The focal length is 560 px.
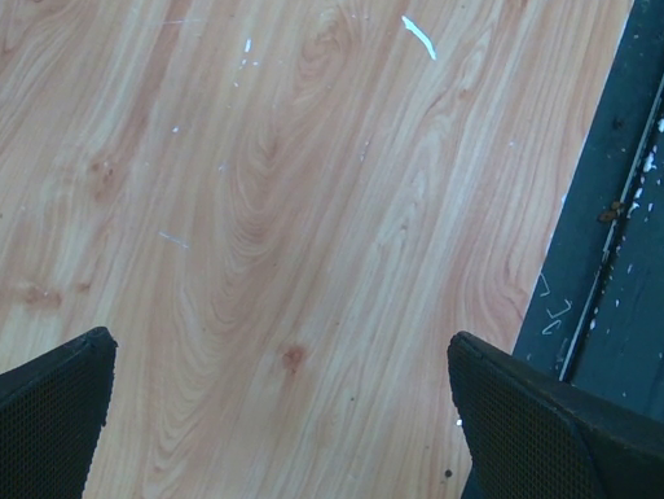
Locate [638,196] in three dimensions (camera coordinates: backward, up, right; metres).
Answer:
(-0.330, 0.029, 0.172)

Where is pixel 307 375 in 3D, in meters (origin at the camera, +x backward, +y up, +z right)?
(-0.327, -0.074, -0.015)

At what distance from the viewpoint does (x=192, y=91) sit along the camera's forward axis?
355 millimetres

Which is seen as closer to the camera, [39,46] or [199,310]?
[199,310]

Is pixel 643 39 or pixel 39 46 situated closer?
pixel 643 39

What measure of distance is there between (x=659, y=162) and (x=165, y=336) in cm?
30.4

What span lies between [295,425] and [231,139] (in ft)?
0.588

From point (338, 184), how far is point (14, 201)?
0.701 ft

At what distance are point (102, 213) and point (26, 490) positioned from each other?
0.279 m

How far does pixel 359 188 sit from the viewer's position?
34.0 centimetres

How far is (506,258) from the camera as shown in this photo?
33.0 cm

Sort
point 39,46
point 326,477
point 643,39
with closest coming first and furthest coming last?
1. point 326,477
2. point 643,39
3. point 39,46

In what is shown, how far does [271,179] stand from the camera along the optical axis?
0.344 meters

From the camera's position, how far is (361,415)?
0.323 meters

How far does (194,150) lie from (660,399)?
302 mm

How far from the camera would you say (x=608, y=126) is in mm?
338

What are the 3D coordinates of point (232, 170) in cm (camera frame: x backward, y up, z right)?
(-34.7, 4.9, -6.3)

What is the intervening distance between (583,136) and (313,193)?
15.8cm

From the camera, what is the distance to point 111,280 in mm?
342

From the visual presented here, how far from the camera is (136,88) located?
1.174ft

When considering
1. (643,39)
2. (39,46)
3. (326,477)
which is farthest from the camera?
(39,46)

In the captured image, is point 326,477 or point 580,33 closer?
point 326,477

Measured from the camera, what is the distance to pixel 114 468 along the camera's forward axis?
0.326m
